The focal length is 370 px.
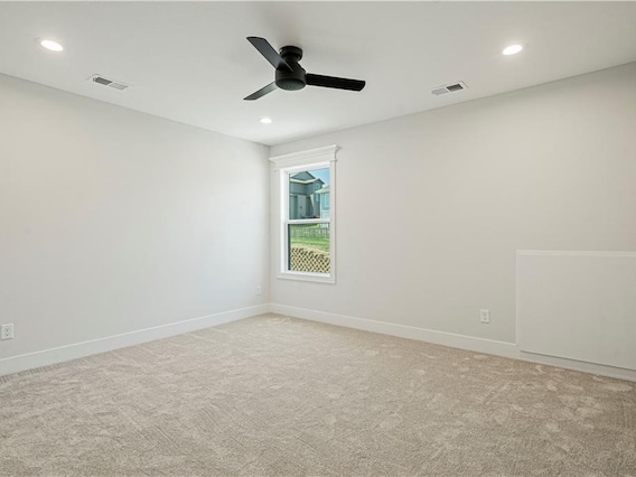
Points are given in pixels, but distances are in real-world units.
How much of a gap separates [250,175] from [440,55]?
320 centimetres

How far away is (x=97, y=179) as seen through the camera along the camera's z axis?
3.71 meters

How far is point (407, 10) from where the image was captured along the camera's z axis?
2.29m

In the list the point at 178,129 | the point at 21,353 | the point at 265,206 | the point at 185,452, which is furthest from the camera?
the point at 265,206

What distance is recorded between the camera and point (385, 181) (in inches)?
175

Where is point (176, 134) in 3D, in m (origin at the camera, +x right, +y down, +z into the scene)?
(-1.70, -1.25, 4.40)

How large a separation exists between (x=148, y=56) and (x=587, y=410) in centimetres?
402

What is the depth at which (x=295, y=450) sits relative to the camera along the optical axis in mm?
2018

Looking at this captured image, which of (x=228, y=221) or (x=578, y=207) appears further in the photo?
(x=228, y=221)

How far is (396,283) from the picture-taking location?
4327 mm

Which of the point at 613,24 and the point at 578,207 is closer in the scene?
the point at 613,24

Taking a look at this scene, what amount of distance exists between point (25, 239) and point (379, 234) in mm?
3563

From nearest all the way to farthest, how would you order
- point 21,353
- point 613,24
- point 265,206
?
point 613,24 → point 21,353 → point 265,206

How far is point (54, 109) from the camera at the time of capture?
11.2 feet

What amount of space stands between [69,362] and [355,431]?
9.23 ft

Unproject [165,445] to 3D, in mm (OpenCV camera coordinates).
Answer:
(-861, 1163, 2061)

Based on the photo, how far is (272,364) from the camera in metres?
3.36

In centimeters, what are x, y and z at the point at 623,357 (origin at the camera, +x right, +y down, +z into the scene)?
(245, 96, 300)

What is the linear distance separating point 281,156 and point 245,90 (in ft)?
6.48

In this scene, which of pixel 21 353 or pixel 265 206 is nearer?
pixel 21 353

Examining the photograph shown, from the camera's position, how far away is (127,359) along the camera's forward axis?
3476 mm

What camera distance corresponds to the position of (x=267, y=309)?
5567 millimetres

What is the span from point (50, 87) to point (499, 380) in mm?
4702
